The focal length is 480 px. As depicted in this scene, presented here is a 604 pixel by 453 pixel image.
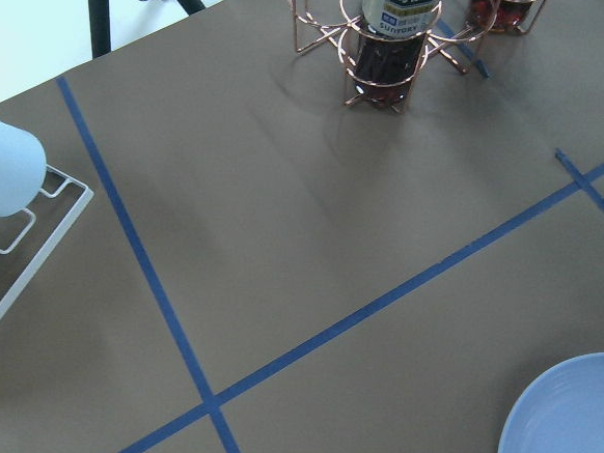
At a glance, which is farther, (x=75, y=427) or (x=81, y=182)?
(x=81, y=182)

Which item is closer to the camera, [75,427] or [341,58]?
[75,427]

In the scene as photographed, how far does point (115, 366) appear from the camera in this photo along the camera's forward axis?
412mm

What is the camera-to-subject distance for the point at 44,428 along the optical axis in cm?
39.5

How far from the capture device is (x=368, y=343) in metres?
0.412

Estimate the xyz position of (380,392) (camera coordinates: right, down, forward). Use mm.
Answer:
(65, 138, 398)

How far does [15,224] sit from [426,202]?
393mm

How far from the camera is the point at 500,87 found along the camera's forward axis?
0.505 meters

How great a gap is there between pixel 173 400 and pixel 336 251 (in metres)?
0.190

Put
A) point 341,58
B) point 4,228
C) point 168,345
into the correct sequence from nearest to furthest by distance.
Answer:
1. point 168,345
2. point 4,228
3. point 341,58

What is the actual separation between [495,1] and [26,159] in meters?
0.455

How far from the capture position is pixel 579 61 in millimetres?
513

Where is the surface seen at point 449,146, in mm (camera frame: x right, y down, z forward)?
(147, -80, 481)

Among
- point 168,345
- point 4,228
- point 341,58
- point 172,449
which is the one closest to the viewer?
point 172,449

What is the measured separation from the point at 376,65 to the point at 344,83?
0.232 feet

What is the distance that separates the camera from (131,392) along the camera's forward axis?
0.404m

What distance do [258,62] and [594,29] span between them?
370 millimetres

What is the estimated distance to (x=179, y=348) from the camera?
1.365ft

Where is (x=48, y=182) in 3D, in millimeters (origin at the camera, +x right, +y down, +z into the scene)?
(-251, -43, 479)

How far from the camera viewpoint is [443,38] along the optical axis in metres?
0.521

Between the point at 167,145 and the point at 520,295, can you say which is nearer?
the point at 520,295

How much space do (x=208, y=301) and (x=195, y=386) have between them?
0.073 m

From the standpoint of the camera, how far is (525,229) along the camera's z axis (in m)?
0.446
